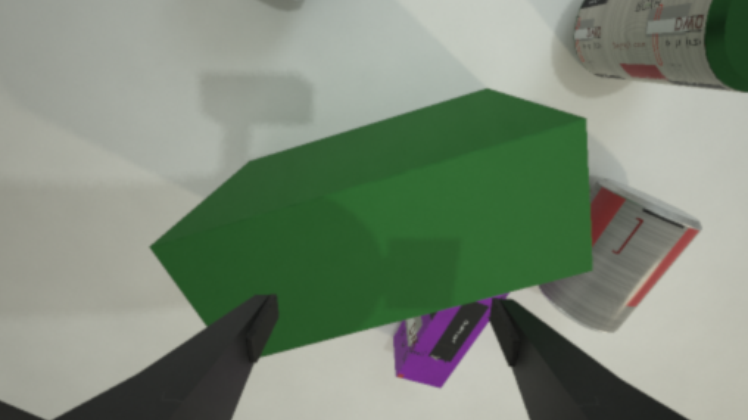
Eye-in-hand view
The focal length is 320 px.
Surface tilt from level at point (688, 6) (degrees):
90
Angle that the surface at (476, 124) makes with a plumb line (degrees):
0
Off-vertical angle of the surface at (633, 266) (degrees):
71
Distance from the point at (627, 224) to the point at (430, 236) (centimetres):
17
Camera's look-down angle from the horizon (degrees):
64
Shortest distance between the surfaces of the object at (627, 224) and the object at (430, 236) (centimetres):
6
